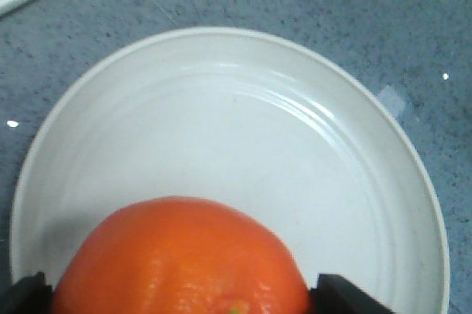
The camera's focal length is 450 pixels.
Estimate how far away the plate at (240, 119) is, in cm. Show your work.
True size ≈ 19.1 cm
Opposite edges: (33, 142), (435, 195)
Size in the image = √((435 − 33)² + (195 − 142)²) = 405 px
Depth = focal length × true size / size in the image = 450 × 19.1 / 405 = 21.2 cm
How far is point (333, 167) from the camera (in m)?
0.242
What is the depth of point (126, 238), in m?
0.099
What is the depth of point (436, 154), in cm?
27.0
